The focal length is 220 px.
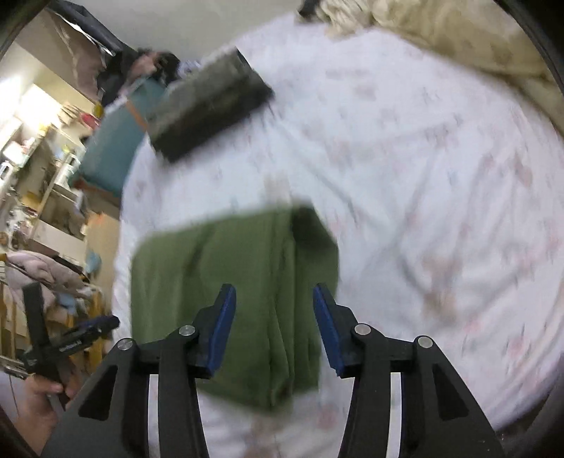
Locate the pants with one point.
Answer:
(233, 282)

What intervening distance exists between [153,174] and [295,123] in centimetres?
41.2

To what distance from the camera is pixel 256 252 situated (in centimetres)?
19.8

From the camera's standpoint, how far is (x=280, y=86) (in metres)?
0.418

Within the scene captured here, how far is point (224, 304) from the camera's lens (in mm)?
99

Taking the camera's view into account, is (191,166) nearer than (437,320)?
No

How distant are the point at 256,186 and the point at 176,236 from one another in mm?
151

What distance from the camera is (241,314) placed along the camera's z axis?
185mm

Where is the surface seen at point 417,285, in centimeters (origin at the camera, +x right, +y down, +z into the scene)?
(14.3, 5.1, 17.6)

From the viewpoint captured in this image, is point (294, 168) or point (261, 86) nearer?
point (294, 168)

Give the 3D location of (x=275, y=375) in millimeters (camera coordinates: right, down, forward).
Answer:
(2, 129, 168)

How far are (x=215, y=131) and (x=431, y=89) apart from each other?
17.92 inches

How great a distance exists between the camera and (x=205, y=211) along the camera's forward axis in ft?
1.227

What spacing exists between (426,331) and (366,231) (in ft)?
0.422

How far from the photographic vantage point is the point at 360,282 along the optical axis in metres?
0.210

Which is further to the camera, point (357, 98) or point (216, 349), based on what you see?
point (357, 98)

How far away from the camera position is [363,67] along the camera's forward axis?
0.326 metres

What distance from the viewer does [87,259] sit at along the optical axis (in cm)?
172.0
